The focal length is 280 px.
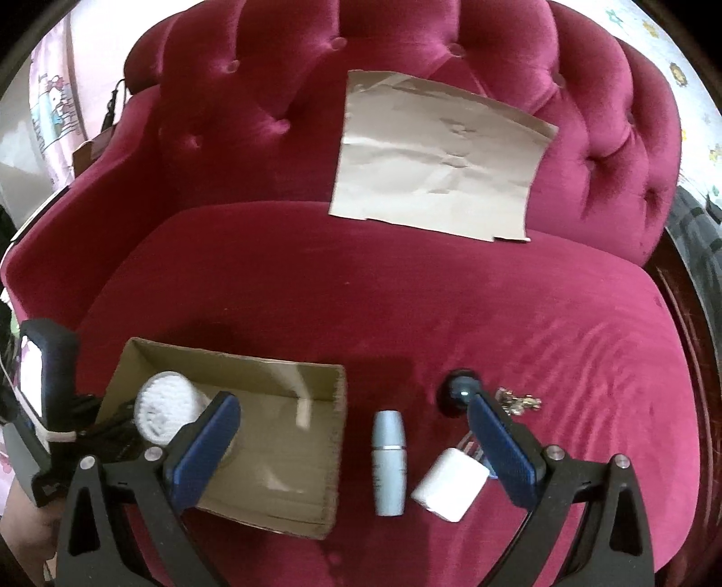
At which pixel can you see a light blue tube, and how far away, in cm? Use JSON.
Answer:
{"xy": [388, 461], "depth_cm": 18.9}

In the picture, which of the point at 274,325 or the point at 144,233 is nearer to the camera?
the point at 274,325

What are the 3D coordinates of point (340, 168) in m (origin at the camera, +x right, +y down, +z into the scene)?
(-0.025, -0.215, 0.377)

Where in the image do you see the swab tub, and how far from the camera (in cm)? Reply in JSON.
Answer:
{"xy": [167, 407], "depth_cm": 15.0}

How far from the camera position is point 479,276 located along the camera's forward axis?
12.62 inches

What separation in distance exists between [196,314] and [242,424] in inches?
6.09

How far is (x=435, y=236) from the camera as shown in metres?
0.365

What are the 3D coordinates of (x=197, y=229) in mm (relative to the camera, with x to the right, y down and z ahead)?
(-275, -144, 407)

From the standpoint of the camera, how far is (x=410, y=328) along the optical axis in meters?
0.281

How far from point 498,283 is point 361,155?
264mm

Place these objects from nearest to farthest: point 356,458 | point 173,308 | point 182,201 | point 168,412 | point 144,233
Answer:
point 168,412
point 356,458
point 173,308
point 144,233
point 182,201

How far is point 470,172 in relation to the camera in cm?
35.6

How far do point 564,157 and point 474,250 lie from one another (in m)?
0.243

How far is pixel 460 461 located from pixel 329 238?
1.009 feet

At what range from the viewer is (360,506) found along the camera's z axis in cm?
18.3

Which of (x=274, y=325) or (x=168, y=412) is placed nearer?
(x=168, y=412)

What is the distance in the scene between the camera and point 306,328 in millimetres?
284

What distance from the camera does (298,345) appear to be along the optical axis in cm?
27.2

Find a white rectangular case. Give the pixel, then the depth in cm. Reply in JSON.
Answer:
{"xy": [451, 490], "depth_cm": 16.8}

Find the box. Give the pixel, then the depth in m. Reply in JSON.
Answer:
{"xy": [289, 398], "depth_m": 0.236}

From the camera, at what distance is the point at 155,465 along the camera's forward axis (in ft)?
0.187

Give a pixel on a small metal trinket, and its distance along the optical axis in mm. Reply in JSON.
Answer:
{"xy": [519, 400], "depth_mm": 221}
